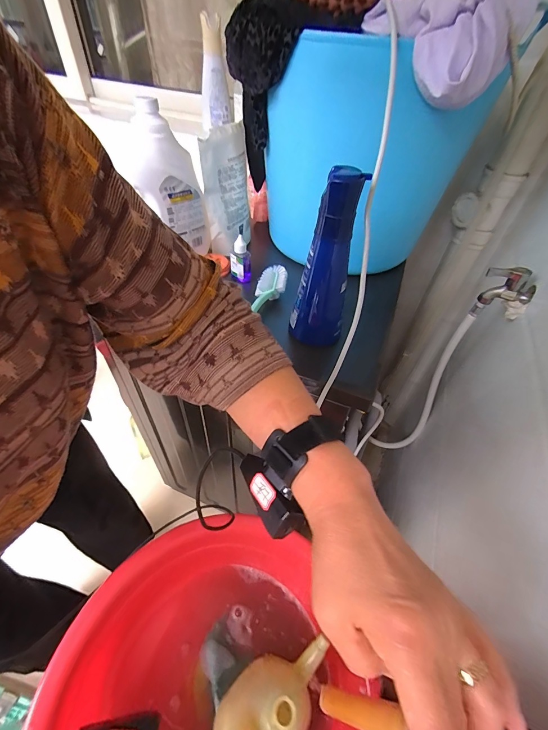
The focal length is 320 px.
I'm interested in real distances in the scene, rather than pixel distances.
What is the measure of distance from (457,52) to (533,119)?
0.42 m

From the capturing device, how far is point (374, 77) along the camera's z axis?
381mm

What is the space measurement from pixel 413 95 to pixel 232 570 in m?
0.82

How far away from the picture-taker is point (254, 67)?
0.46m

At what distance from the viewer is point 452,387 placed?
2.545 feet

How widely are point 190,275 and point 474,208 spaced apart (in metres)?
0.66

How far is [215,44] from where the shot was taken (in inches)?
30.02

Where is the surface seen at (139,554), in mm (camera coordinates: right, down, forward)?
(-198, 278, 469)

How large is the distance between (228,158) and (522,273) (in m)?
0.53

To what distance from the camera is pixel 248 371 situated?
26.6 centimetres

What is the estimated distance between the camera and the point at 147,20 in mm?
1002

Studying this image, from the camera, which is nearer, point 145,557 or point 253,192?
point 145,557

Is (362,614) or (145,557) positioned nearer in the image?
(362,614)

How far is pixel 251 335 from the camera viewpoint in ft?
0.92

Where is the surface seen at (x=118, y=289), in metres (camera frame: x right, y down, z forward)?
(-0.122, -0.059, 0.249)

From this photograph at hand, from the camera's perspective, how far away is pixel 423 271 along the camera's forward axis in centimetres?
89.6

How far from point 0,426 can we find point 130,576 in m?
0.35

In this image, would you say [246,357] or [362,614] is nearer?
[362,614]

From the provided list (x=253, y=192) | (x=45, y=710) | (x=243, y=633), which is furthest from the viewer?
(x=253, y=192)

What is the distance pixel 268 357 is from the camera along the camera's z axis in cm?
27.3

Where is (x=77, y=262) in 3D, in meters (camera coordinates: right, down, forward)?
(-0.139, -0.072, 0.226)

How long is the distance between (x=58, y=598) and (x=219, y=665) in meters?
0.43

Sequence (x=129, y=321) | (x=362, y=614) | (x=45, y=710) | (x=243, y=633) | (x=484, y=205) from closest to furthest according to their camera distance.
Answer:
1. (x=362, y=614)
2. (x=129, y=321)
3. (x=45, y=710)
4. (x=243, y=633)
5. (x=484, y=205)
